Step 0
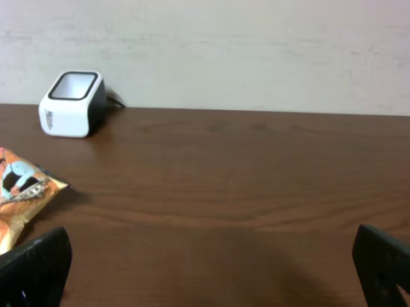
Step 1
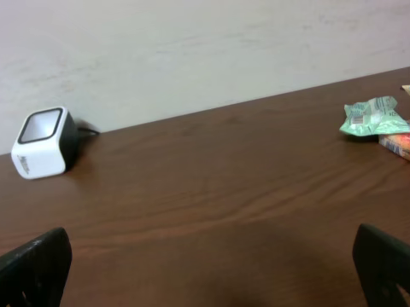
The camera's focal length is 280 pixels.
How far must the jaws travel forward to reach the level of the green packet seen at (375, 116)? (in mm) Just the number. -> 319
